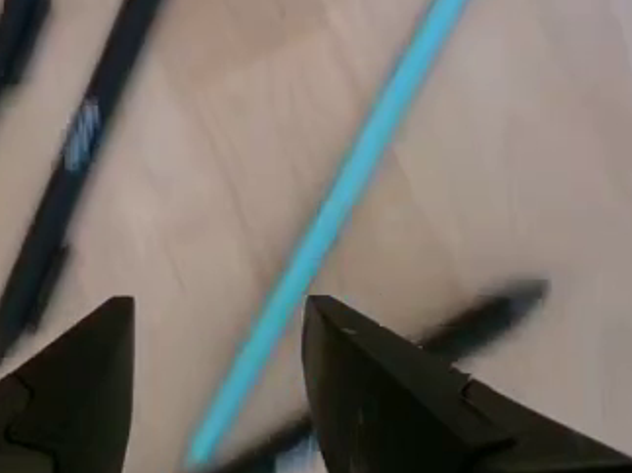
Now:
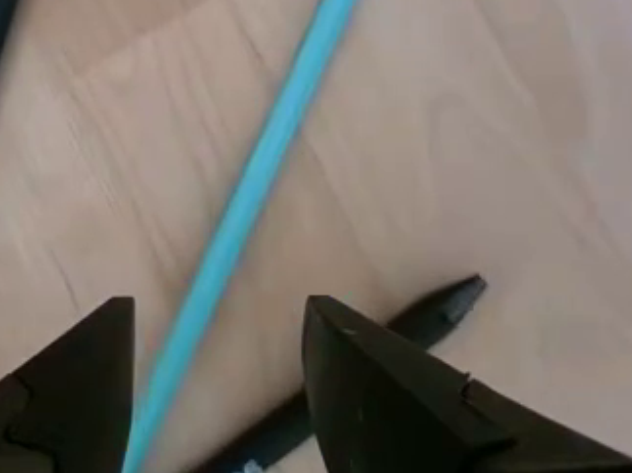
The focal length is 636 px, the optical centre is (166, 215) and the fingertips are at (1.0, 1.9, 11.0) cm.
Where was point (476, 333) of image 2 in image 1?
[542, 330]
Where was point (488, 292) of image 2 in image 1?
[553, 294]
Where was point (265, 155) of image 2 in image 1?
[355, 167]
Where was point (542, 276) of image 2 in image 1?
[605, 283]
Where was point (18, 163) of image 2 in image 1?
[140, 162]
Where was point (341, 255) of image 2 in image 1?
[421, 254]
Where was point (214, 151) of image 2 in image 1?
[311, 161]
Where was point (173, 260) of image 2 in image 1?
[268, 252]
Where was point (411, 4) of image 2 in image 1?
[495, 43]
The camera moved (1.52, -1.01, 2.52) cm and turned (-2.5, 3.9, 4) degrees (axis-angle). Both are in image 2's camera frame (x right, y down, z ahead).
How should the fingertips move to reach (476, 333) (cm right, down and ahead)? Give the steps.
Same point in image 1: (542, 330)
Lens distortion: small
Corrected for the turn = (542, 330) rotated by (2.5, -3.9, -4) degrees = (490, 274)
Shift in y = 274 - 333 = -59 px
Pixels from centre = 274 - 215 = 59 px
Depth = (focal length * move down - pixels from centre * move ahead) / shift = (636 * (-1.01) - 59 * 2.52) / (-59) = (-642.36 - 148.68) / (-59) = -791.04 / (-59) = 13.4 cm
Right of the camera = (x - centre x) * depth / focal length = (476 - 166) * 13.4 / 636 = 6.5 cm
Down from the camera = (y - centre y) * depth / focal length = (333 - 215) * 13.4 / 636 = 2.5 cm
From the fingertips = (right, down, depth) - fingertips = (6.5, 2.5, 13.4) - (1.0, 1.9, 11.0) = (5.5, 0.6, 2.4) cm
Between the fingers? no
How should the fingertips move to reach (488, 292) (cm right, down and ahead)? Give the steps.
Same point in image 1: (553, 294)
Lens distortion: small
Corrected for the turn = (553, 294) rotated by (2.5, -3.9, -4) degrees = (498, 239)
Shift in y = 239 - 292 = -53 px
Pixels from centre = 239 - 215 = 24 px
Depth = (focal length * move down - pixels from centre * move ahead) / shift = (636 * (-1.01) - 24 * 2.52) / (-53) = (-642.36 - 60.48) / (-53) = -702.84 / (-53) = 13.3 cm
Right of the camera = (x - centre x) * depth / focal length = (488 - 166) * 13.3 / 636 = 6.7 cm
Down from the camera = (y - centre y) * depth / focal length = (292 - 215) * 13.3 / 636 = 1.6 cm
From the fingertips = (right, down, depth) - fingertips = (6.7, 1.6, 13.3) - (1.0, 1.9, 11.0) = (5.7, -0.3, 2.3) cm
Between the fingers? no
